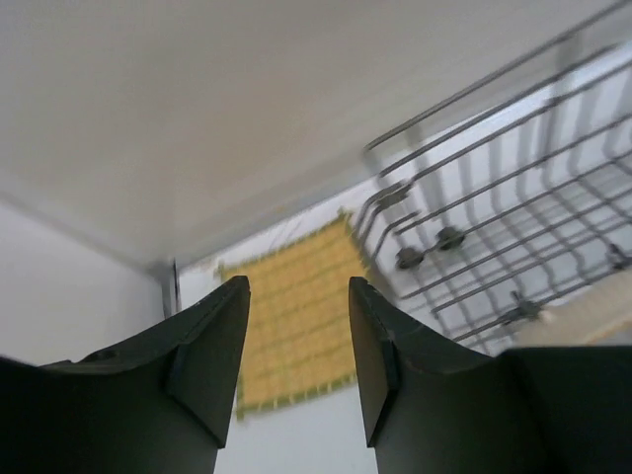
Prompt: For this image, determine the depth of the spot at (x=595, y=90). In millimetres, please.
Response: 478 millimetres.

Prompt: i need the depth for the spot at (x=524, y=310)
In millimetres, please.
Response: Roughly 387 millimetres from the viewpoint.

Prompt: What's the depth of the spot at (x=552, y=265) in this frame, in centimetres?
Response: Approximately 41.4 centimetres.

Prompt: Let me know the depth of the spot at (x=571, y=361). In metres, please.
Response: The camera is 0.034 metres from the spot at (x=571, y=361).

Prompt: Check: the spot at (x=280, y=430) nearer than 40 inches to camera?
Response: Yes

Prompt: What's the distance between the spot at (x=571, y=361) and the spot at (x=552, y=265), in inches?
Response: About 17.5 inches, straight-line.

